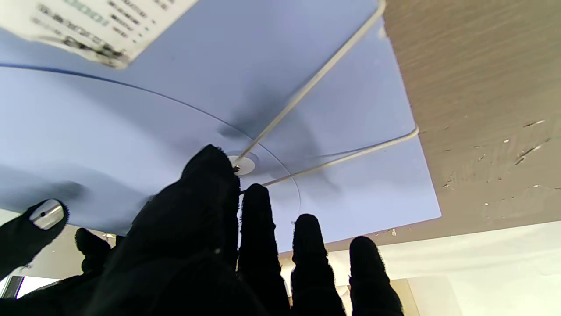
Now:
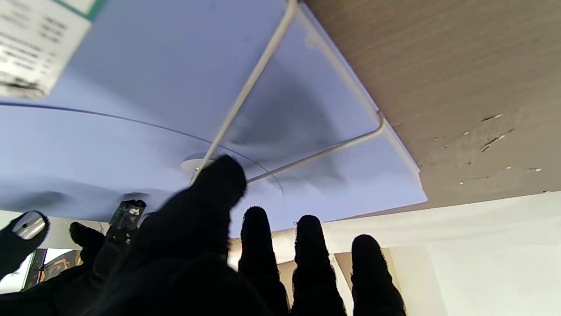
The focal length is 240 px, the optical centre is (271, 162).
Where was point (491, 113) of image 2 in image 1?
[535, 117]
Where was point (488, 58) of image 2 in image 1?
[544, 55]
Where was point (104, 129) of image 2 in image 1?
[163, 111]
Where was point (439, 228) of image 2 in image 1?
[460, 256]
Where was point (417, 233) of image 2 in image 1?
[436, 262]
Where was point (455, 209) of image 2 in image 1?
[474, 237]
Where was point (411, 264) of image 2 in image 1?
[433, 296]
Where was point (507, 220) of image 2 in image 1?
[530, 249]
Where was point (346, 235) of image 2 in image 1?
hidden
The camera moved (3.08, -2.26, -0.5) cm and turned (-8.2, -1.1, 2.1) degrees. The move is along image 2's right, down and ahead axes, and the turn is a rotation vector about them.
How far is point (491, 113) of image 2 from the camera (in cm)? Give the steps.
Match in image 1: (535, 117)
Lens distortion: too large to triangulate
Depth by eye ≈ 13.4 cm
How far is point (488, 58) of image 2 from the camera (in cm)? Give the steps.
Match in image 1: (544, 55)
Lens distortion: too large to triangulate
Depth by eye ≈ 9.7 cm
